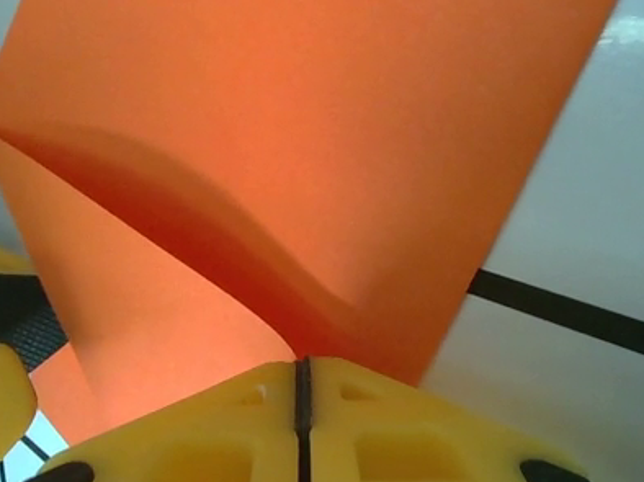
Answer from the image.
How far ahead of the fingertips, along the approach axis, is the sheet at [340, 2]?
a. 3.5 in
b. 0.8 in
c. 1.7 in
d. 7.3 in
b. 0.8 in
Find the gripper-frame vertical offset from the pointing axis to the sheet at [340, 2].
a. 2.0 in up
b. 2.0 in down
a. 2.0 in up
